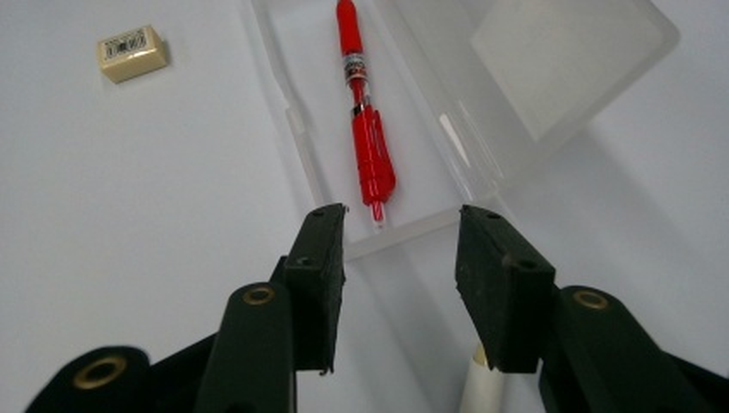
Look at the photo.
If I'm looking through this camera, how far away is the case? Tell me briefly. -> I'd say 0.126 m.
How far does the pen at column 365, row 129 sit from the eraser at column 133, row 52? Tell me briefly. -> Just about 0.142 m.
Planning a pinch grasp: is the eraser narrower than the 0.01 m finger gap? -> No.
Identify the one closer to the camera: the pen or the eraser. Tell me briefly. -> The pen is the nearer one.
